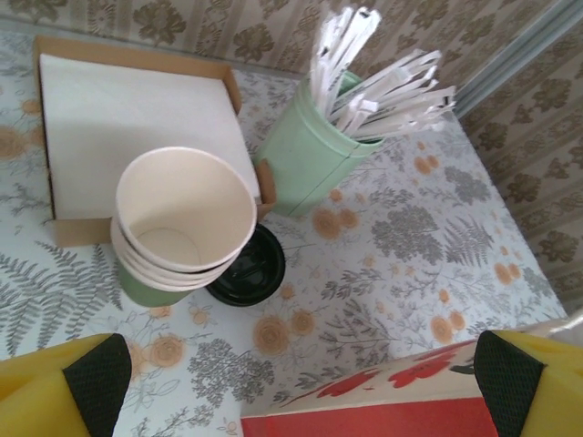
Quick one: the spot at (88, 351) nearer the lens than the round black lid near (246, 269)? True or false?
true
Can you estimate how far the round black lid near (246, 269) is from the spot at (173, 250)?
roughly 0.087 m
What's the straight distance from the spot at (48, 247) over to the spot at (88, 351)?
roughly 0.296 m
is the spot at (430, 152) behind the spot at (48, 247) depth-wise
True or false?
true
